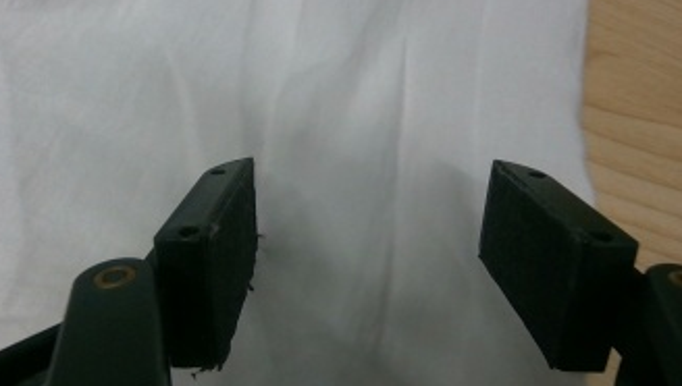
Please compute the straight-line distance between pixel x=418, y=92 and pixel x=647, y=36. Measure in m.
0.090 m
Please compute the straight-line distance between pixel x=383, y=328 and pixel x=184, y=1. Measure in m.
0.122 m
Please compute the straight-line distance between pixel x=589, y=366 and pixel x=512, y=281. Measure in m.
0.019 m
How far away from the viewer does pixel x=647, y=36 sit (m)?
0.161 m
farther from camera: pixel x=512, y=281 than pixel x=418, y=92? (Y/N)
N
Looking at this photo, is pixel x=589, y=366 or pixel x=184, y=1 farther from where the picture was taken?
pixel x=184, y=1
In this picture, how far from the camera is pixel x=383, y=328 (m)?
0.096 m
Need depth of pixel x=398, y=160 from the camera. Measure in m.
0.114 m
